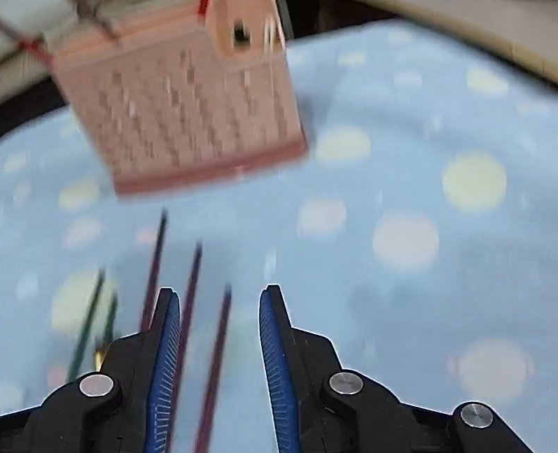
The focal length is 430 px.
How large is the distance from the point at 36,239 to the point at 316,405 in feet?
1.252

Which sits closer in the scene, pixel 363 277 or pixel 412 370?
pixel 412 370

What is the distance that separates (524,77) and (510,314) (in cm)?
30.5

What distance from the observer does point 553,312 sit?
0.762 ft

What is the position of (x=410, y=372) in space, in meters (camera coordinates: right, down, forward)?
(0.077, 0.084, 0.232)

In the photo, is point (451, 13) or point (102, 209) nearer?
point (102, 209)

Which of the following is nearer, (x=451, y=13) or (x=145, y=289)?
(x=145, y=289)

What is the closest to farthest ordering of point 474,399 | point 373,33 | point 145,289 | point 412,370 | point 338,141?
point 474,399 < point 412,370 < point 145,289 < point 338,141 < point 373,33

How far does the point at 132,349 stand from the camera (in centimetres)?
9.0

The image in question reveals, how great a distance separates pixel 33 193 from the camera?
0.428 metres

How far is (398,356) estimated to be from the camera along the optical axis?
24.0 centimetres

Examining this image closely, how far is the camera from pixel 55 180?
0.437 metres

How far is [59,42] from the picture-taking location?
0.629 meters

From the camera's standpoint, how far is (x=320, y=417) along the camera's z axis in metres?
0.076

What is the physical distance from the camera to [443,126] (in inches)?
14.12

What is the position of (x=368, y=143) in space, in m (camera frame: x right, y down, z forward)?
(0.080, -0.071, 0.372)

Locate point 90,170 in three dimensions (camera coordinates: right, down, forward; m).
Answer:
(-0.202, -0.060, 0.435)

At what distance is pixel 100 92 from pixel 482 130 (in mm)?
324

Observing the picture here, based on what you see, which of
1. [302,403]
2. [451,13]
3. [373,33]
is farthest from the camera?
[373,33]

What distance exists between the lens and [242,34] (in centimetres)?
34.7

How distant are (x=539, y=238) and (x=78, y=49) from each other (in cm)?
40.1

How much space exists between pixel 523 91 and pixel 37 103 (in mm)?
726

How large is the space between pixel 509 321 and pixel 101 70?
334 millimetres
